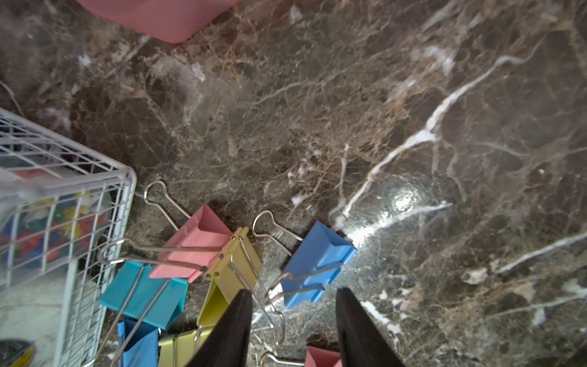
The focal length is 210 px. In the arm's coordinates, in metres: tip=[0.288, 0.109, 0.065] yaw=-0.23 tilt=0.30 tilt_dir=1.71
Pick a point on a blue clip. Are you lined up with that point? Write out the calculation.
Blue clip: pixel (325, 251)
Spot straight below the gripper: (300, 250)
Error right in the picture ≈ 0.016 m
Error up in the picture ≈ 0.007 m
Picture right, in the arm's axes = (cos(yaw), sin(yaw)) = (cos(-0.23), sin(-0.23)) = (0.974, -0.228)
Picture up, in the arm's axes = (-sin(yaw), cos(yaw)) = (0.228, 0.974)
Move = error right × picture right + error up × picture up = 0.016 × (0.974, -0.228) + 0.007 × (0.228, 0.974) = (0.017, 0.003) m
Target = tip + move = (0.288, 0.109) + (0.017, 0.003) = (0.305, 0.112) m
Length of the move = √(0.017² + 0.003²) = 0.017 m
Lined up (within 0.02 m)? 0.017 < 0.02, so yes
